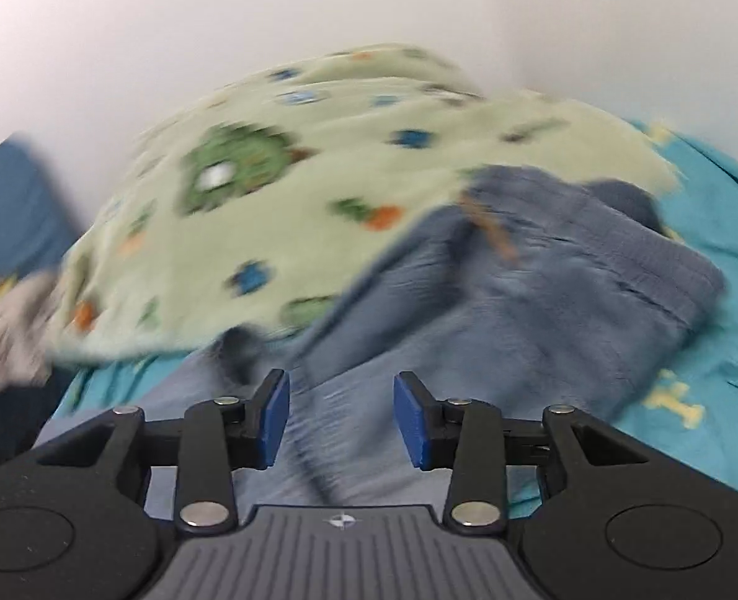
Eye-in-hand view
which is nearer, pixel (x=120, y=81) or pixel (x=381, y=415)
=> pixel (x=381, y=415)
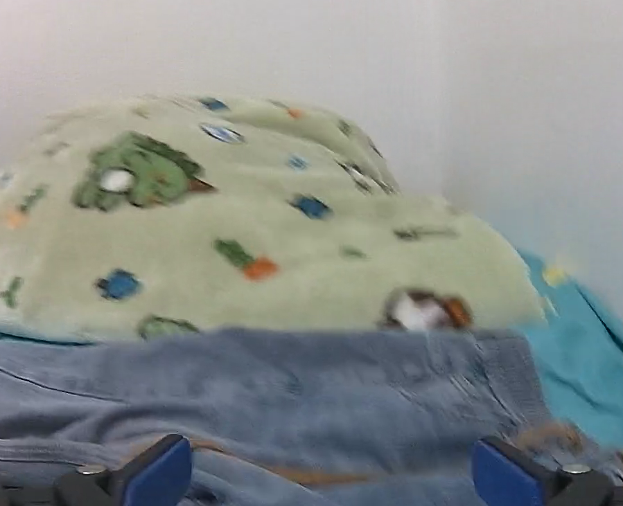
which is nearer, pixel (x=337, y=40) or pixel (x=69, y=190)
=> pixel (x=69, y=190)
